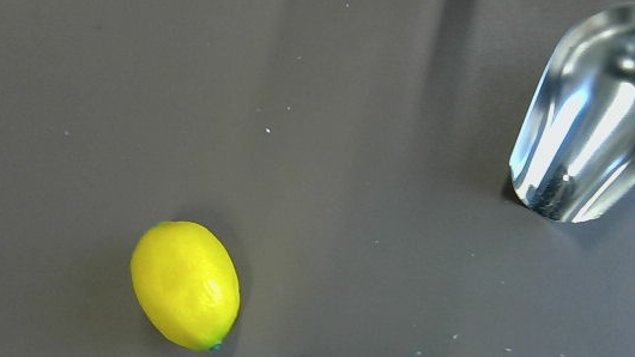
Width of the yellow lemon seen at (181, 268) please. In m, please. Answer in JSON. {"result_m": 0.065}
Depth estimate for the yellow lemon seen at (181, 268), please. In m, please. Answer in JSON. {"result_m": 0.346}
